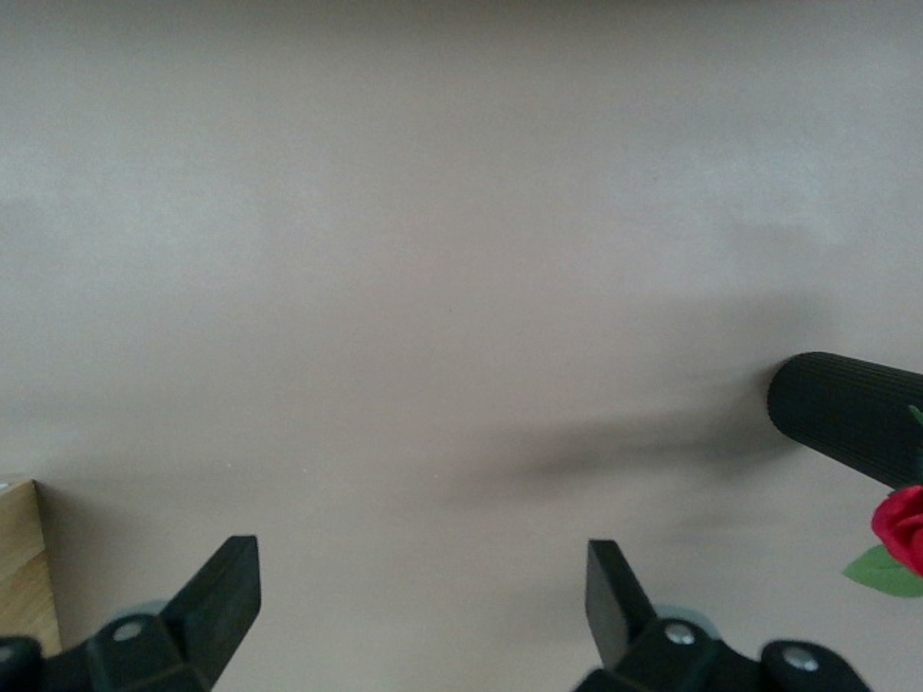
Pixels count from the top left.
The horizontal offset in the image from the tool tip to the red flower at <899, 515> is twenty-three centimetres to the right.
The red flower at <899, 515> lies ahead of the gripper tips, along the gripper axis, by eleven centimetres.
